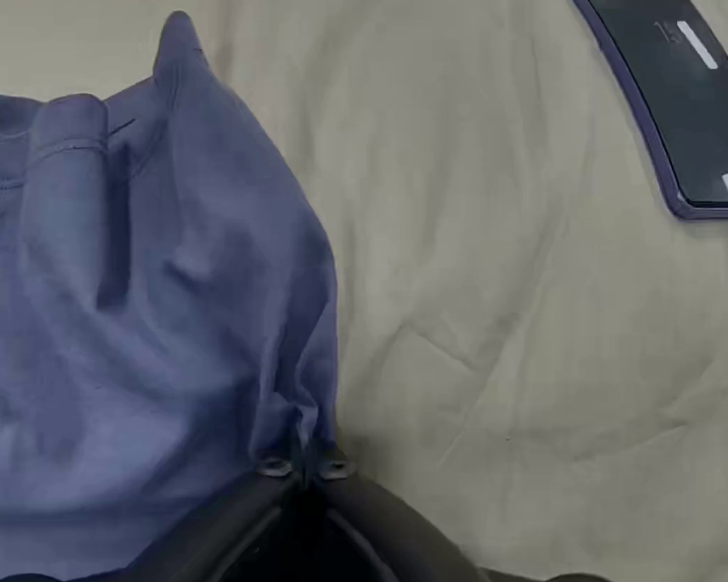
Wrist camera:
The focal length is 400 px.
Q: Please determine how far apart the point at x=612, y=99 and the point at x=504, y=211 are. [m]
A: Roughly 0.065 m in a straight line.
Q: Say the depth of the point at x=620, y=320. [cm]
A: Somewhere near 9.3 cm.
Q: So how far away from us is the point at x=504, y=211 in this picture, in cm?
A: That's 10.2 cm.
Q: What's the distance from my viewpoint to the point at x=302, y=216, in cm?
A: 10.0 cm from the camera.
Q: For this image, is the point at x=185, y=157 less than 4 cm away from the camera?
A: No
